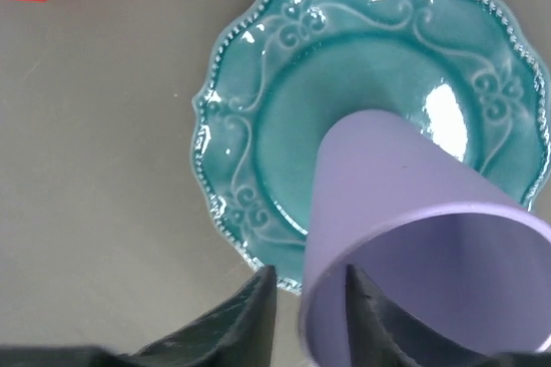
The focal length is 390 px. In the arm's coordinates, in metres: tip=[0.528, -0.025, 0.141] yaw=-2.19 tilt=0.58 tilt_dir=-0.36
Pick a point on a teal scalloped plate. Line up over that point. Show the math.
Teal scalloped plate: at (291, 105)
Spot straight below the gripper: (310, 272)
Offset right in the picture ≈ -0.031 m
Offset up in the picture ≈ 0.057 m
Picture right, in the arm's axes = (cos(yaw), sin(yaw)) = (cos(-2.19), sin(-2.19)) = (-0.580, -0.814)
Picture up, in the arm's axes = (-sin(yaw), cos(yaw)) = (0.814, -0.580)
Move = offset right × picture right + offset up × picture up = -0.031 × (-0.580, -0.814) + 0.057 × (0.814, -0.580) = (0.064, -0.008) m
New position = tip + move = (0.528, -0.025) + (0.064, -0.008) = (0.592, -0.033) m
Distance to move = √(0.064² + (-0.008)²) = 0.064 m
Lined up before the move (within 0.02 m)? 0.064 ≥ 0.02, so no
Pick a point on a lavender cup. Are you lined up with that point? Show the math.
Lavender cup: at (422, 206)
Spot straight below the gripper: (310, 272)
Offset right in the picture ≈ 0.035 m
Offset up in the picture ≈ 0.036 m
Picture right, in the arm's axes = (cos(yaw), sin(yaw)) = (cos(-2.19), sin(-2.19)) = (-0.580, -0.814)
Picture up, in the arm's axes = (-sin(yaw), cos(yaw)) = (0.814, -0.580)
Move = offset right × picture right + offset up × picture up = 0.035 × (-0.580, -0.814) + 0.036 × (0.814, -0.580) = (0.009, -0.049) m
New position = tip + move = (0.528, -0.025) + (0.009, -0.049) = (0.537, -0.074) m
Distance to move = √(0.009² + (-0.049)²) = 0.050 m
Lined up (within 0.02 m)? 0.050 ≥ 0.02, so no
